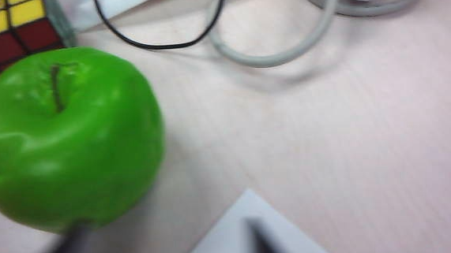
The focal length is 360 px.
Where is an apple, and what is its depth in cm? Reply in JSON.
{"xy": [66, 139], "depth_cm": 12.9}
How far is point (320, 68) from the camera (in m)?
0.220
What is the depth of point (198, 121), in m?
0.207
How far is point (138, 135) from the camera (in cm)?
14.3
